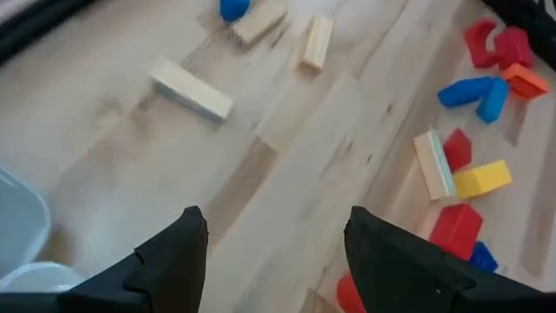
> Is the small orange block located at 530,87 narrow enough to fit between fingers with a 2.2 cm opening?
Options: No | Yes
No
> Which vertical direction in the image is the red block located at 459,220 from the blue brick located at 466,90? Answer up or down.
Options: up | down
down
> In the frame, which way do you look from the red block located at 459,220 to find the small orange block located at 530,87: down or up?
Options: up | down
up
